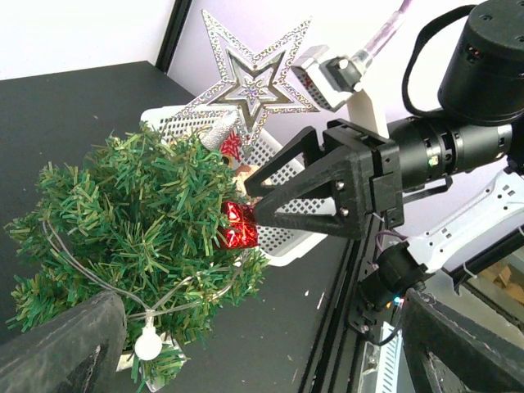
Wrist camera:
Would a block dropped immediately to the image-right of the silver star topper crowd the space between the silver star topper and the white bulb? no
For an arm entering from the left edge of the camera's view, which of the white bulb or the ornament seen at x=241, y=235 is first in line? the white bulb
